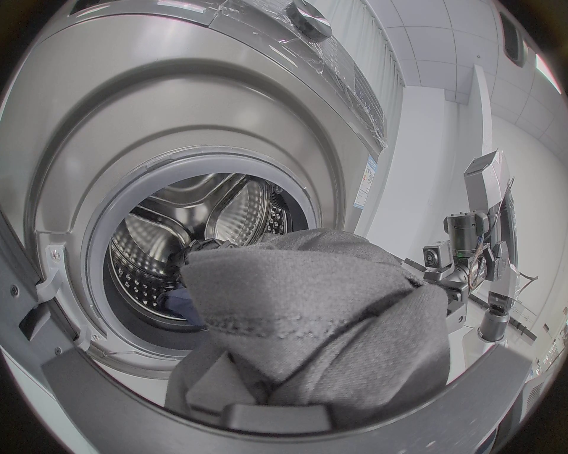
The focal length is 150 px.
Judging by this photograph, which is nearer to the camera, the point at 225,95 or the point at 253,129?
the point at 225,95

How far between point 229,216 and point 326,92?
0.40 metres

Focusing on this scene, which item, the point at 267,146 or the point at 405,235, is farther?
the point at 405,235

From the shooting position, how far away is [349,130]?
0.19m

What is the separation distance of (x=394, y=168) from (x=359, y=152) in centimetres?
242.9

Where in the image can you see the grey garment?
(314, 308)

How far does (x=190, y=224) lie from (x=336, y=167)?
1.203ft

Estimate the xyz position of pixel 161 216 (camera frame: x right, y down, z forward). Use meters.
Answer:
(-0.303, -0.026, 0.321)

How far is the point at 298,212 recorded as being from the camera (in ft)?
0.71

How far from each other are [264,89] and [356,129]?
0.532 feet

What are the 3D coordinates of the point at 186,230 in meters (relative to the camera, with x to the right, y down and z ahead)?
(-0.253, 0.011, 0.365)

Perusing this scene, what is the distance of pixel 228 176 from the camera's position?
402mm

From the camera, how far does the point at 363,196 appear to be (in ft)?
1.00

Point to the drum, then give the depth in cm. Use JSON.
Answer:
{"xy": [178, 231], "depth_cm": 35.5}

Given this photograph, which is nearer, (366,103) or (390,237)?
(366,103)

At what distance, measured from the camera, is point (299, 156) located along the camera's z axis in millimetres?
171

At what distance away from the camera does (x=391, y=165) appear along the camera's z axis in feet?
6.43

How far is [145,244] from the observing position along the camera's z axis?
320mm

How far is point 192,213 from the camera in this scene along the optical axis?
0.36 m
